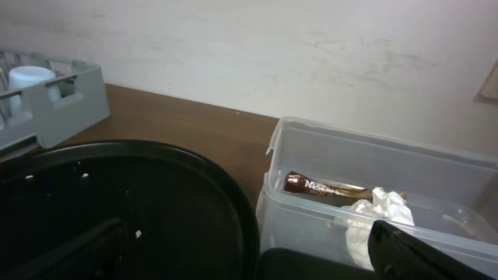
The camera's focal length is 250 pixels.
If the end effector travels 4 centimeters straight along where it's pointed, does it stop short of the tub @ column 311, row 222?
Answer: yes
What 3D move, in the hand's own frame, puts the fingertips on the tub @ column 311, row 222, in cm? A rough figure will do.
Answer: right: 6 centimeters, then down: 8 centimeters, then forward: 10 centimeters
